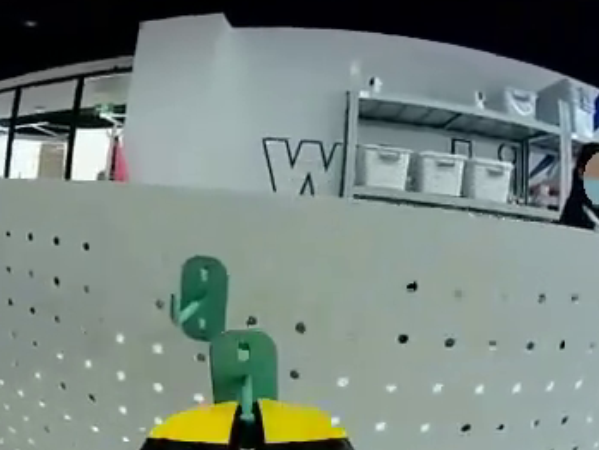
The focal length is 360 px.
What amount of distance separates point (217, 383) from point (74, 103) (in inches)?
159.52

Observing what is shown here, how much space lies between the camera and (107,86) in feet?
10.319

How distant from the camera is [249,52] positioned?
2.572 m

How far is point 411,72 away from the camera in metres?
2.496

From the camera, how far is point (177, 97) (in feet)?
8.396

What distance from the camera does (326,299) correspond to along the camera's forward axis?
0.559ft

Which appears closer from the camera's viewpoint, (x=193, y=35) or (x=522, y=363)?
(x=522, y=363)

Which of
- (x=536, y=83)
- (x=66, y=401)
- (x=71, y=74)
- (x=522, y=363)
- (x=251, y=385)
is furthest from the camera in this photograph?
(x=71, y=74)

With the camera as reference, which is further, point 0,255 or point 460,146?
point 460,146

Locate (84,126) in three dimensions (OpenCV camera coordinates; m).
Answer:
(-2.186, -1.051, 3.181)

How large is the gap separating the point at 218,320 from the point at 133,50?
367.9 centimetres

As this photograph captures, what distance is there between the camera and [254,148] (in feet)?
8.436

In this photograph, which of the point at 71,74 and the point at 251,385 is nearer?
the point at 251,385

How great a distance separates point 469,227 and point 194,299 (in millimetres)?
141

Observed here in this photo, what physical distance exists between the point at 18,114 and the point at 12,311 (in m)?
4.606

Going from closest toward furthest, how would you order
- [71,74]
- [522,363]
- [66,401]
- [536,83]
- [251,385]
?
[251,385] < [522,363] < [66,401] < [536,83] < [71,74]

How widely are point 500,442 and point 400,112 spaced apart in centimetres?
224.4

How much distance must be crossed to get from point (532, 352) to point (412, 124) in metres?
2.462

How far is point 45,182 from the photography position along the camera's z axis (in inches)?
7.27

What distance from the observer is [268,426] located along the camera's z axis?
8.7 centimetres

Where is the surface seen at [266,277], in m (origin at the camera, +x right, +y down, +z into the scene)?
(-0.015, 0.025, 0.173)

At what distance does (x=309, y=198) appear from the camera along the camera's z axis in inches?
6.65

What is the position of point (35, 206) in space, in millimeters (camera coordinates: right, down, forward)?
(-167, -12, 186)
